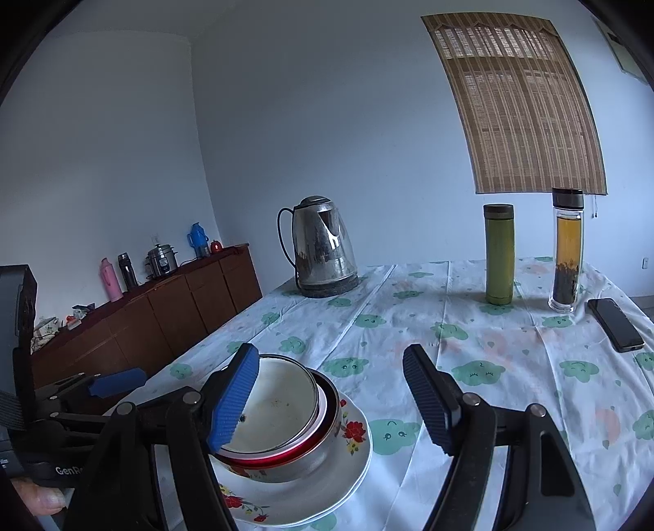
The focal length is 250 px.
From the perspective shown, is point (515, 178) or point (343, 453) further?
point (515, 178)

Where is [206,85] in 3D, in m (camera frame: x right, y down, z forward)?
(-1.437, -2.284, 1.991)

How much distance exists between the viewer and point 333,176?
1835mm

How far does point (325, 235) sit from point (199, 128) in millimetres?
2798

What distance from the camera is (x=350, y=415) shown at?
0.713 feet

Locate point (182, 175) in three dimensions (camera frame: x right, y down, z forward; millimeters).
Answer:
(-1578, -1138, 2181)

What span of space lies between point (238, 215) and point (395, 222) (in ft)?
5.212

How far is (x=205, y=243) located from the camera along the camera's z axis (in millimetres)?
2351

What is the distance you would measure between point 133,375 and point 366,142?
1.876m

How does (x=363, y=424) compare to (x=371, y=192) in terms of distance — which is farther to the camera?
(x=371, y=192)

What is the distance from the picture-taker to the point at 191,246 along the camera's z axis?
91.97 inches

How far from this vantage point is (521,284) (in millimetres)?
439

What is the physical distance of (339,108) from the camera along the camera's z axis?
158.4cm

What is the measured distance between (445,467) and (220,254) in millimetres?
2460

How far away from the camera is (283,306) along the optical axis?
0.618 meters

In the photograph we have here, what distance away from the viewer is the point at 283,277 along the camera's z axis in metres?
2.466

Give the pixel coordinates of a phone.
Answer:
(616,325)
